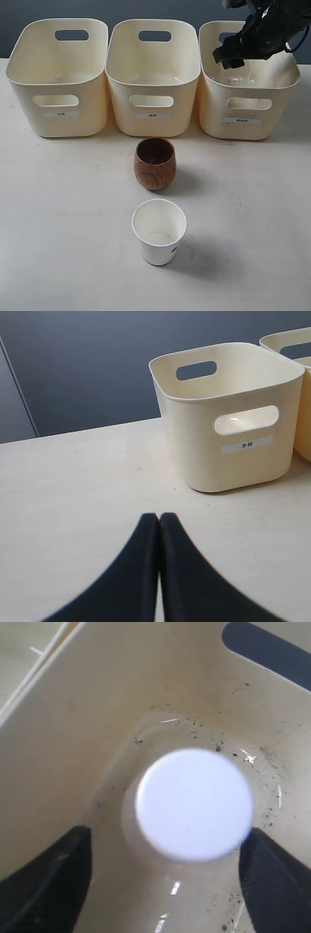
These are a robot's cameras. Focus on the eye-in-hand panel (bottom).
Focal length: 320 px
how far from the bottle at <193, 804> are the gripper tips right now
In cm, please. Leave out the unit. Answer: 2.6
